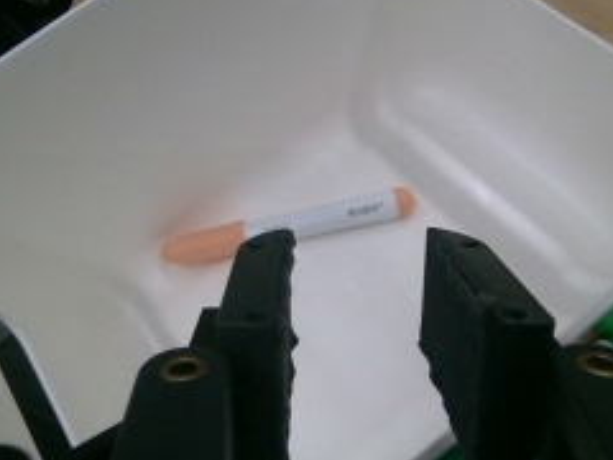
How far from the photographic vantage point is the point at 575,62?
0.229m

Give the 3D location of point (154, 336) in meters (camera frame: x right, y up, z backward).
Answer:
(-0.077, -0.054, -0.283)

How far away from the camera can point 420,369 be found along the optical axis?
258 mm

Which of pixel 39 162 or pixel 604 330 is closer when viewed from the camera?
pixel 39 162

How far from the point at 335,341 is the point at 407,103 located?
13.6 centimetres

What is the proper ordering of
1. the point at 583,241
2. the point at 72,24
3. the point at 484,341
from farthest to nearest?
the point at 583,241 > the point at 72,24 > the point at 484,341

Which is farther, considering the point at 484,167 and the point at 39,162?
the point at 484,167

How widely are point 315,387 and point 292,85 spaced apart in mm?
147

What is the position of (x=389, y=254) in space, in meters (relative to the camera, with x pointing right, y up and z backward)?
(0.042, -0.012, -0.283)

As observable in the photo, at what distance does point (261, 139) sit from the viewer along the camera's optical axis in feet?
0.940

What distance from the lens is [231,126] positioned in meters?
0.268

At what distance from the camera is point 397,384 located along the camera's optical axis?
25.6 cm

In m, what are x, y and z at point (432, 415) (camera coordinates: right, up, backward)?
(0.057, -0.083, -0.248)

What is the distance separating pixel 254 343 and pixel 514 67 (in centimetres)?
23.0

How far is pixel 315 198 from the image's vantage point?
0.301m

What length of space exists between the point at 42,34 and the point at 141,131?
59mm

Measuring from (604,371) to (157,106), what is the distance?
20.4cm

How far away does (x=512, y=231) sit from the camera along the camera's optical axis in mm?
277

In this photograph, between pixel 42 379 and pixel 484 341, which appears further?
pixel 42 379

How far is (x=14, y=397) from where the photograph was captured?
194 millimetres

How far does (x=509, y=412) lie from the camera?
0.237 ft

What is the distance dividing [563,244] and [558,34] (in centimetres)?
9.8

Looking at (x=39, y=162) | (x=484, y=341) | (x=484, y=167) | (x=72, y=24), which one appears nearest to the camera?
(x=484, y=341)
